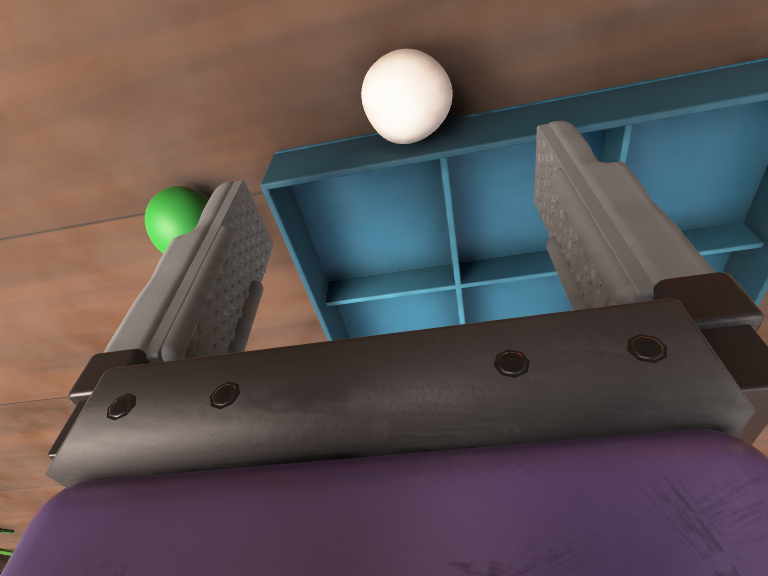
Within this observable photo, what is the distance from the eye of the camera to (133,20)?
0.166 m

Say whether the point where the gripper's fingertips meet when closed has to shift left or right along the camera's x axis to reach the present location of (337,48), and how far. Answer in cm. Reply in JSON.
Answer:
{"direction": "left", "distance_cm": 2.1}

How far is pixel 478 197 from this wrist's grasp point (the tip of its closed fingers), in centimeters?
7.5

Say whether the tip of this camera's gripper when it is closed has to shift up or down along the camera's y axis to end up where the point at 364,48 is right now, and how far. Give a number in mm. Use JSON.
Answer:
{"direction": "up", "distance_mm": 60}

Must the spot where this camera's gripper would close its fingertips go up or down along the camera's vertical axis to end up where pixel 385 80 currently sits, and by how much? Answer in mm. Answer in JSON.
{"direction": "up", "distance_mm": 39}

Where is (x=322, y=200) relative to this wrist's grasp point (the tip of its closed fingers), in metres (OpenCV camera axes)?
(-0.032, -0.009, 0.063)

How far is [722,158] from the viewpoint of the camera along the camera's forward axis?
0.196 metres

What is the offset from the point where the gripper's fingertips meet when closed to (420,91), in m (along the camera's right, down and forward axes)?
(0.010, -0.034, 0.001)

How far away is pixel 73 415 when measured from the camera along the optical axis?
0.278ft

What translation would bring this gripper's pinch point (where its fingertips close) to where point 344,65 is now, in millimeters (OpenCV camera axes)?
(-18, -56, 26)

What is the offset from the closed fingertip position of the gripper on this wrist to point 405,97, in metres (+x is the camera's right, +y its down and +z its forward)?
(0.005, -0.033, 0.002)

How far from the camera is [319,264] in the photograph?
23.5 cm

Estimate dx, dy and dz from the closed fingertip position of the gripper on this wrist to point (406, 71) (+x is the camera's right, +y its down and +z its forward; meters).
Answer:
(0.005, -0.041, 0.000)

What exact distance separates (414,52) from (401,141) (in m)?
0.030

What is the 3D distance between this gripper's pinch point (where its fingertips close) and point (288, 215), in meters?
0.066

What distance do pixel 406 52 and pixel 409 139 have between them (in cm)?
2.9

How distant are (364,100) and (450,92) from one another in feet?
0.104

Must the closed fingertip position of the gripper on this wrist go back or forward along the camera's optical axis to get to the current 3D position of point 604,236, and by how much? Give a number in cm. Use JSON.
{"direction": "back", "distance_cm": 5.8}

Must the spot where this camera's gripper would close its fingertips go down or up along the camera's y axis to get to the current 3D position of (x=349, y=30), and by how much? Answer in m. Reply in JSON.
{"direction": "up", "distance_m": 0.065}

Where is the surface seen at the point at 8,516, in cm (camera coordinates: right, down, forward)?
(-43.5, 26.5, 50.8)
